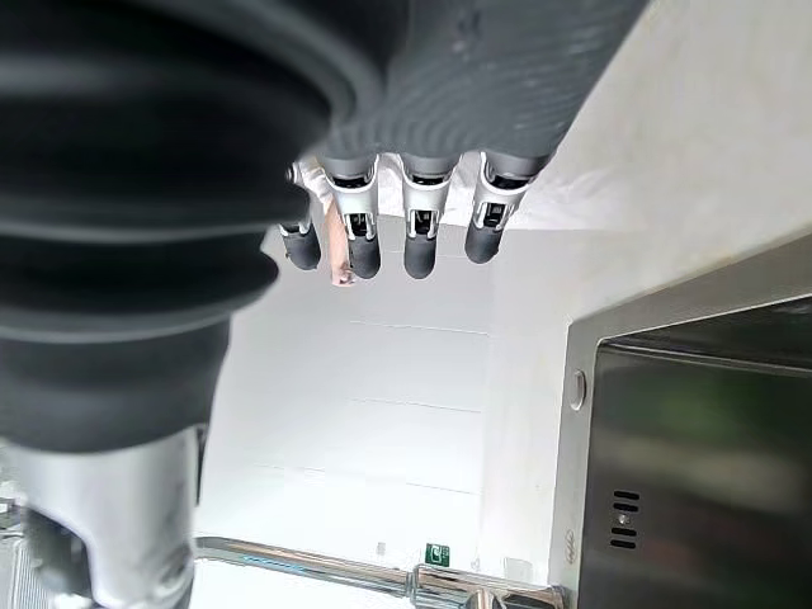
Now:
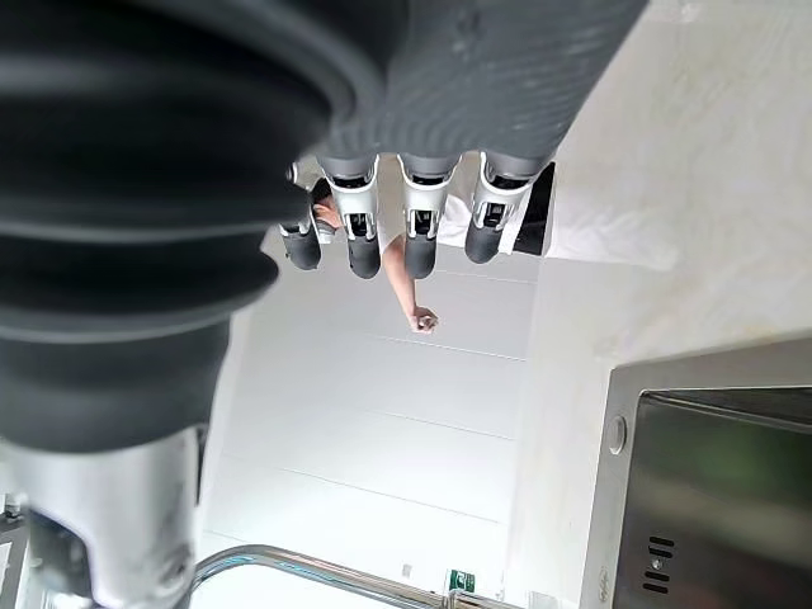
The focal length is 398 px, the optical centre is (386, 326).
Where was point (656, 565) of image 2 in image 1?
[623, 520]
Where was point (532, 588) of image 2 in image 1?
[506, 554]
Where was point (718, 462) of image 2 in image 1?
[680, 410]
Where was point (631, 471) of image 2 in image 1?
[592, 428]
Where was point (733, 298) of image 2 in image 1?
[688, 227]
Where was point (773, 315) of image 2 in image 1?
[731, 236]
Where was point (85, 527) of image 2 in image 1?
on the gripper
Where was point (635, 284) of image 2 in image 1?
[589, 235]
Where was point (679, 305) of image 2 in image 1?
[633, 246]
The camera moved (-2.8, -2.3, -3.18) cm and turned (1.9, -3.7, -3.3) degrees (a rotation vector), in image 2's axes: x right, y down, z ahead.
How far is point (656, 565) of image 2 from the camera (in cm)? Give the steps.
Same point in image 1: (623, 520)
Lens distortion: small
Without the rotation = (623, 520) rotated by (-1.9, 3.7, 3.3) degrees = (651, 560)
Parallax in x = 651 − 656 = -5 px, too small to triangulate
Depth ≈ 36.4 cm
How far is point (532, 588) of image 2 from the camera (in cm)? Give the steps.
Same point in image 1: (506, 554)
Lens distortion: small
Without the rotation = (506, 554) rotated by (-1.9, 3.7, 3.3) degrees = (523, 585)
Parallax in x = 523 − 532 = -9 px, too small to triangulate
Depth ≈ 66.0 cm
